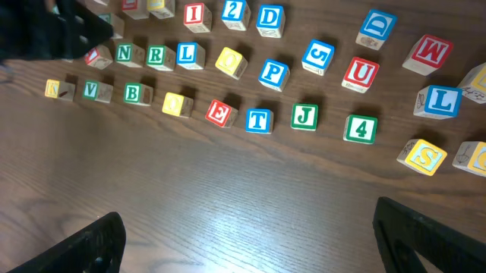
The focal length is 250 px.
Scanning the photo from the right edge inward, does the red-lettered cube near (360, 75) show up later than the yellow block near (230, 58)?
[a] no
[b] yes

[a] no

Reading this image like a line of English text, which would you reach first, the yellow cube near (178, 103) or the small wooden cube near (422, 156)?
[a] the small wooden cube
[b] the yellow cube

[b] the yellow cube

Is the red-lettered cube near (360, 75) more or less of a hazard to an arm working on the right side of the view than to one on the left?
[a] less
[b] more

[b] more

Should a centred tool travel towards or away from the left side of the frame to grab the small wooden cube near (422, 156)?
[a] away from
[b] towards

[a] away from

